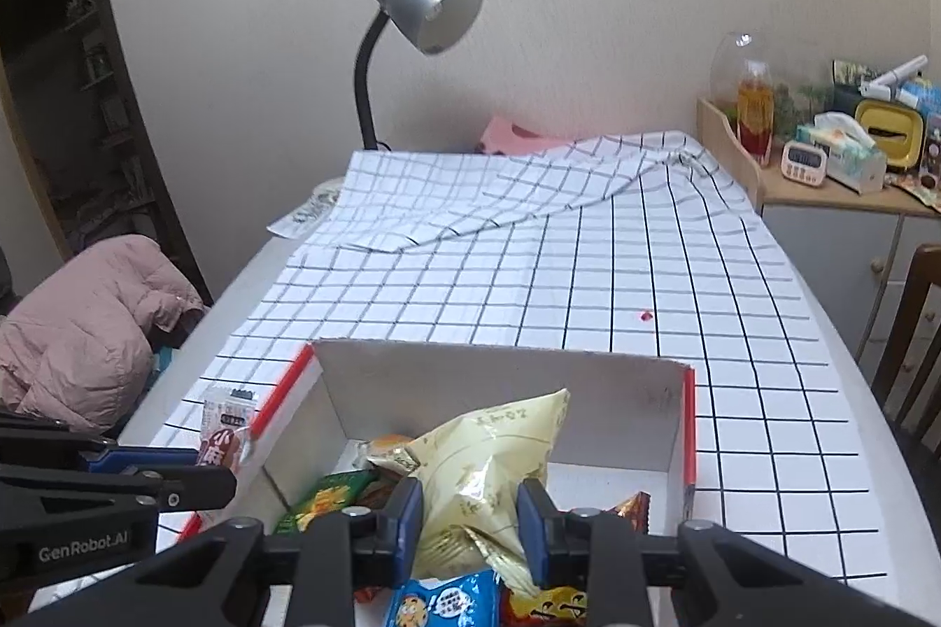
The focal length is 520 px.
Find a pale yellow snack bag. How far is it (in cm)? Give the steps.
Location: (476, 460)
Edge pixels: (465, 573), (490, 408)
Size in the image = √((490 − 465)² + (573 − 408)²) = 167 px
Actual size ≈ 4.8 cm
Depth = focal length × actual size ÷ size in the image = 520 × 4.8 ÷ 167 = 14.9 cm
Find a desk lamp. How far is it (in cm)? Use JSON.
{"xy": [433, 9], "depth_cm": 59.5}
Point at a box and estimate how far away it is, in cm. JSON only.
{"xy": [627, 435], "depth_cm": 36.3}
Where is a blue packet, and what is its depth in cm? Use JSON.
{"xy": [460, 606], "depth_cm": 27.4}
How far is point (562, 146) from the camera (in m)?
0.867
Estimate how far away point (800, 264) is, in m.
0.719
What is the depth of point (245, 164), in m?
1.068
